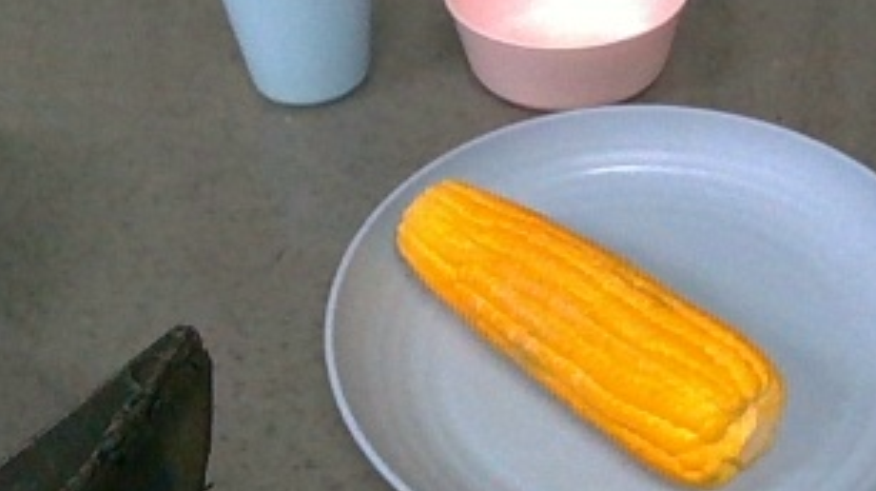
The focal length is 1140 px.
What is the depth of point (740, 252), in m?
0.46
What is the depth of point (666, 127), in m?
0.50
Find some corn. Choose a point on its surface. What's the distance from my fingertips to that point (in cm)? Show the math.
Where the fingertips would meet: at (672, 354), depth: about 10.0 cm
Corn: at (617, 343), depth: about 36.2 cm
Forward = object depth - fingertip depth = 36.2 - 10.0 = 26.2 cm
Right of the fingertips: about 0.3 cm
Down from the fingertips: about 5.5 cm
Total distance = sqrt(forward^2 + right^2 + down^2) = sqrt(26.2^2 + 0.3^2 + 5.5^2) = 26.8 cm
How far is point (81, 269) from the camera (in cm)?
46.2
